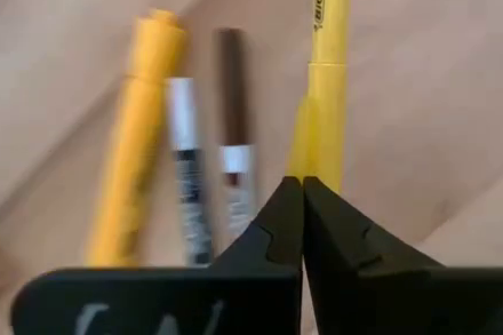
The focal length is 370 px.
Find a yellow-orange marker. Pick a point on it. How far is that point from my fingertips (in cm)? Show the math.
Where the fingertips would meet: pixel (303, 197), depth ≈ 11.0 cm
Yellow-orange marker: pixel (129, 141), depth ≈ 14.4 cm
Forward = object depth - fingertip depth = 14.4 - 11.0 = 3.4 cm
Right of the fingertips ≈ -6.5 cm
Down from the fingertips ≈ -1.6 cm
Distance = √(forward² + right² + down²) = √(3.4² + (-6.5)² + (-1.6)²) = 7.5 cm
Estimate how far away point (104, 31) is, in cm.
15.9
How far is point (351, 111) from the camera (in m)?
0.149
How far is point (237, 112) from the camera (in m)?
0.152
